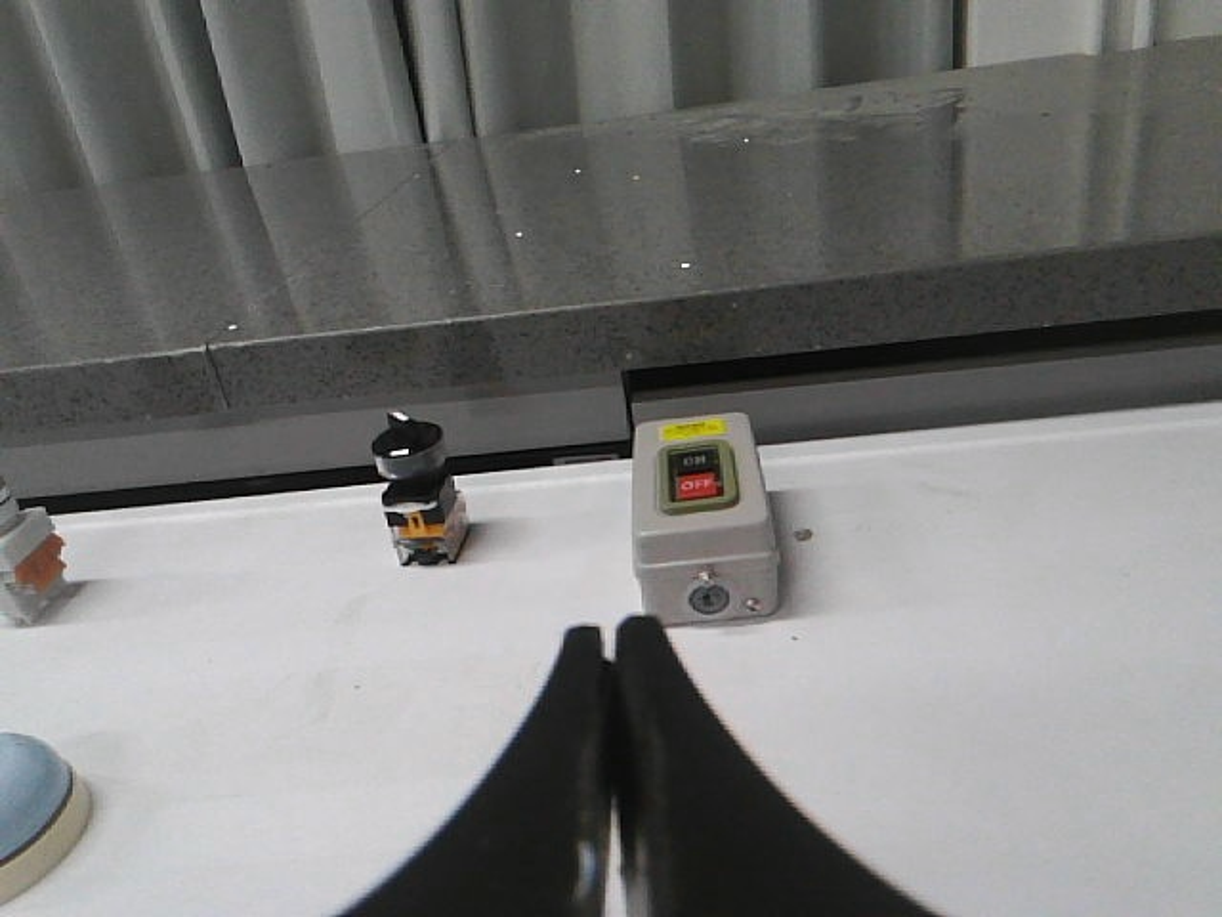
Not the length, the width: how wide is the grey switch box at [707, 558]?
About 0.055 meters across.

